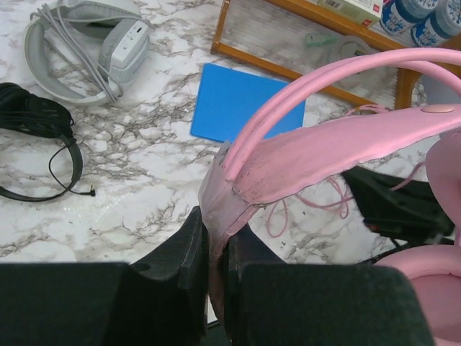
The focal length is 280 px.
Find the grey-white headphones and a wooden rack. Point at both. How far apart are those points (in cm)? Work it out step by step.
Grey-white headphones: pixel (111, 21), depth ≈ 46.1 cm
Wooden rack: pixel (370, 35), depth ≈ 51.2 cm
Gap across the image ≈ 45.3 cm
Depth gap = 51.2 − 46.1 = 5.1 cm
Straight-line distance = √(gap across the image² + depth gap²) = √(45.3² + 5.1²) = 45.6 cm
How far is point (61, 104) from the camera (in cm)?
49.6
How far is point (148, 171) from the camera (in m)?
0.521
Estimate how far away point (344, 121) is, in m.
0.138
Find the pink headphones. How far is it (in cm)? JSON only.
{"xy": [255, 172], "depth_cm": 11.9}
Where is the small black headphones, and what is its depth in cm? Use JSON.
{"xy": [27, 113], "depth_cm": 41.7}
